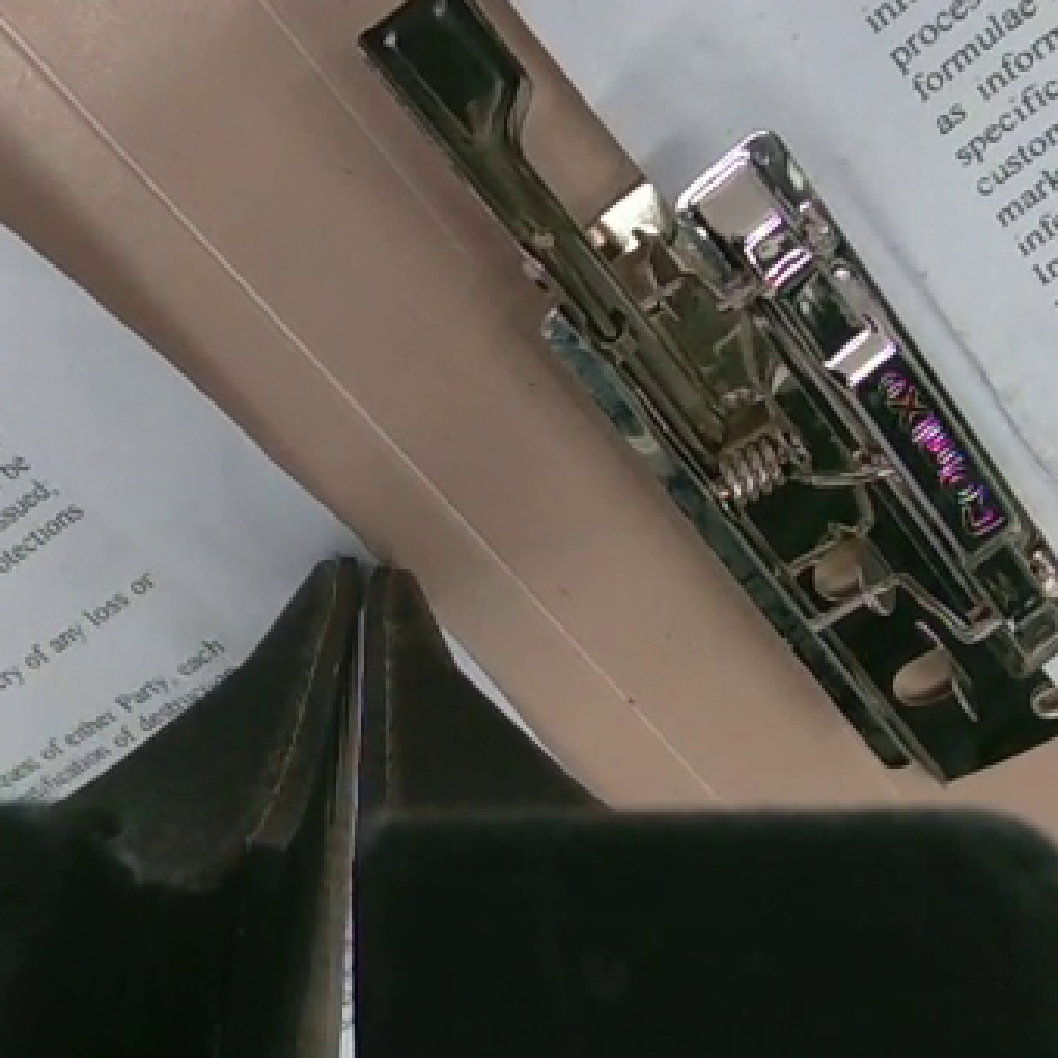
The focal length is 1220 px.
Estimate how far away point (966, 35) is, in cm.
11.9
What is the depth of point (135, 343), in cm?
13.5
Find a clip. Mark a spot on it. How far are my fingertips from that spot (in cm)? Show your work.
Where the fingertips would meet: at (372, 595), depth: about 14.9 cm
Clip: at (723, 325), depth: about 13.1 cm
Forward = object depth - fingertip depth = 13.1 - 14.9 = -1.8 cm
Right of the fingertips: about 3.8 cm
Down from the fingertips: about -3.1 cm
Straight-line distance = sqrt(forward^2 + right^2 + down^2) = sqrt((-1.8)^2 + 3.8^2 + (-3.1)^2) = 5.2 cm
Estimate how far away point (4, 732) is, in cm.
16.7
